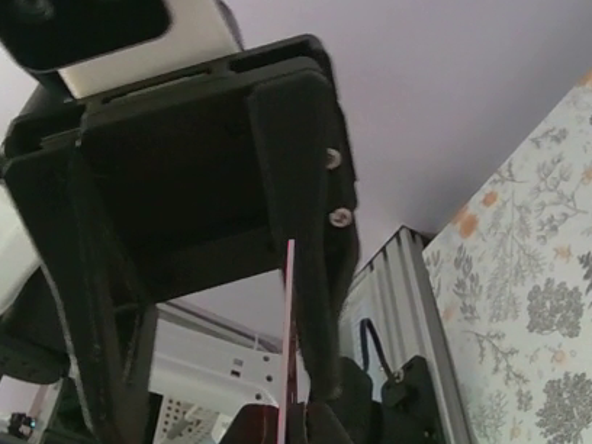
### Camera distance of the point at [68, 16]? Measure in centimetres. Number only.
14.8

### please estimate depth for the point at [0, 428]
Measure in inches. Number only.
131.3

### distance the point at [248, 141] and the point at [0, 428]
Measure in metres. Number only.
3.715

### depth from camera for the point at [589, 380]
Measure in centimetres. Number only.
48.1

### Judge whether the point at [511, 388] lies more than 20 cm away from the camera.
yes

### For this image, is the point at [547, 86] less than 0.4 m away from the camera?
no

